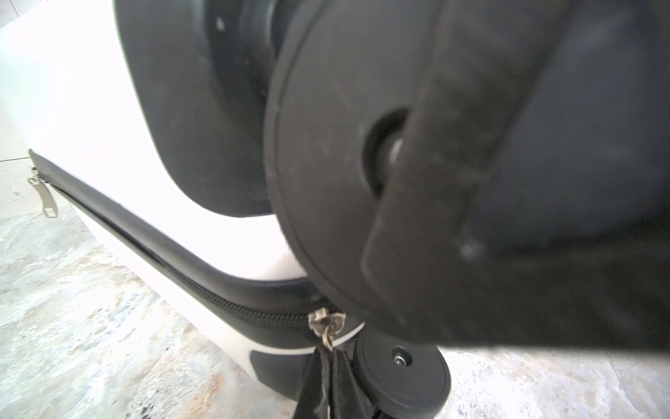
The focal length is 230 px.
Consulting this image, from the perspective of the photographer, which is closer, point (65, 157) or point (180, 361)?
point (65, 157)

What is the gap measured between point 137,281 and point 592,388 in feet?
1.356

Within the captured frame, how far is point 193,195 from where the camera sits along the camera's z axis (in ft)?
0.245

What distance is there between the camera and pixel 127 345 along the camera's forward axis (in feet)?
0.662

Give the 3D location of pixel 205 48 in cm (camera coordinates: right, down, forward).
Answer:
(-2.7, -3.8, 5.4)

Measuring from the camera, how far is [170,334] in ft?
0.684

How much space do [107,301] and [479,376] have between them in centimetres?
34.6

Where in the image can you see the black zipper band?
[181, 268]

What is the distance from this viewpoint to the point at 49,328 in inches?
8.55

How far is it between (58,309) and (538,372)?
1.417ft

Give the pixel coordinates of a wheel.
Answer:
(402,374)

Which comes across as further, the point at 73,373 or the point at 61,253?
the point at 61,253

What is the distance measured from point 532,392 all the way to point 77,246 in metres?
0.507

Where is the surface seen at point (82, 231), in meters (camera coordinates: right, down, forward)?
(-0.352, 0.011, 0.340)

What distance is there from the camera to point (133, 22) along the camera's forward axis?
5.8 centimetres

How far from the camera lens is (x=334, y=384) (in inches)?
2.76

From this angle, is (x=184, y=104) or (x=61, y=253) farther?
(x=61, y=253)

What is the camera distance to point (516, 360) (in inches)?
7.17

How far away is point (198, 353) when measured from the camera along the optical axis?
194mm
